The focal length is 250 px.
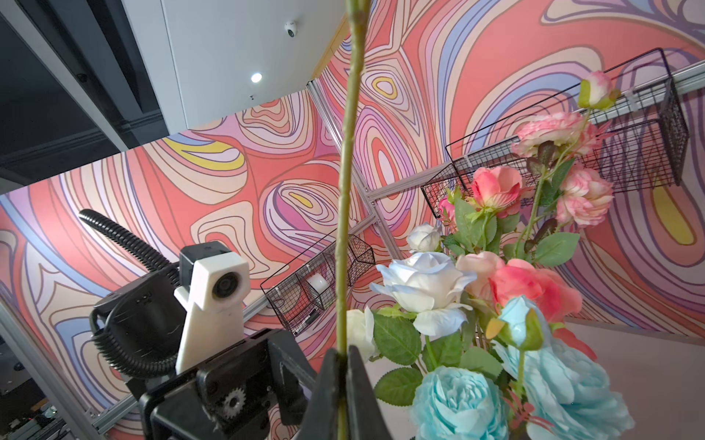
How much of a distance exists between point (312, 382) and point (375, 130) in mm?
842

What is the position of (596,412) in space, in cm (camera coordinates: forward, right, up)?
(15.2, 15.9, -11.1)

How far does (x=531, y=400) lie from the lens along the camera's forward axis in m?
0.16

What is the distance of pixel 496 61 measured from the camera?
21.22 inches

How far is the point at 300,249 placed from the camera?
90.9cm

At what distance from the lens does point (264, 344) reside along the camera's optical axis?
204 mm

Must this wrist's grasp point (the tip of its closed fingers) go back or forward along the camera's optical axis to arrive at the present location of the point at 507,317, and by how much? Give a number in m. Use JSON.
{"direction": "forward", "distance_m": 0.069}

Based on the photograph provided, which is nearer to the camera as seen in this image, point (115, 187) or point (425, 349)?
point (425, 349)

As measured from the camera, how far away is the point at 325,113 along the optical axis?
1.00 metres

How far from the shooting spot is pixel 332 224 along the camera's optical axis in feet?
3.21

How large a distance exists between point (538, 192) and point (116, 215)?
0.94 m

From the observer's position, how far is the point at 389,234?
107.3 centimetres

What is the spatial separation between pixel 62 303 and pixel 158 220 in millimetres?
277

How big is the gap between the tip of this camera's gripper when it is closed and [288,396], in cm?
13.7

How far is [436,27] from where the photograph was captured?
0.60 metres

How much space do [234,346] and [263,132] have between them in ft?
2.69

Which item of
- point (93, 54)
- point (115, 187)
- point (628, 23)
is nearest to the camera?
point (628, 23)

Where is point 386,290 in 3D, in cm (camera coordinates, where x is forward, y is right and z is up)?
(24.2, 4.8, -6.6)

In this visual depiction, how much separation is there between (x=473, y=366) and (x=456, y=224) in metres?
0.27

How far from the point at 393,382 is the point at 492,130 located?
0.60 metres

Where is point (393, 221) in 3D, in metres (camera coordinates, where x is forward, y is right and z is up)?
(1.032, 0.232, -0.009)

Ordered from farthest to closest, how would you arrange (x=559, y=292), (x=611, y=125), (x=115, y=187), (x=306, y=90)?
(x=306, y=90), (x=115, y=187), (x=611, y=125), (x=559, y=292)

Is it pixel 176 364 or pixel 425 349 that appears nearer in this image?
pixel 176 364

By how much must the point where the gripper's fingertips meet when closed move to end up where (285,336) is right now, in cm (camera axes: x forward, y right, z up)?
(11.5, -4.4, -4.3)

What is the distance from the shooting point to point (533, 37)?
0.48 metres

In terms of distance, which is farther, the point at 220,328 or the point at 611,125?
the point at 611,125

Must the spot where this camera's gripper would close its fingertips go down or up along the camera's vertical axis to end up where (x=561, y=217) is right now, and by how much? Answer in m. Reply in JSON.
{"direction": "up", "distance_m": 0.052}
